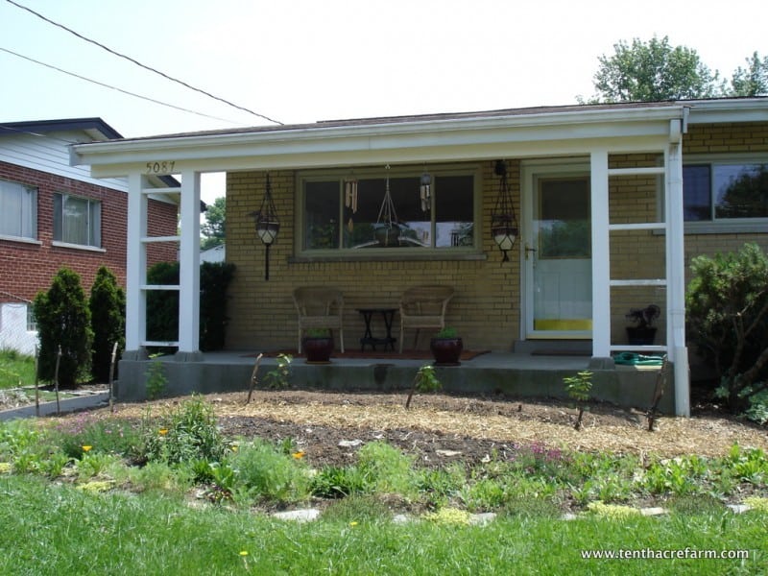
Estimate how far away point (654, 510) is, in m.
4.090
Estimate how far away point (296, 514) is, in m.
4.145
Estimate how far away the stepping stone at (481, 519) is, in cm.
401.6
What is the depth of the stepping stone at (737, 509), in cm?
409.8
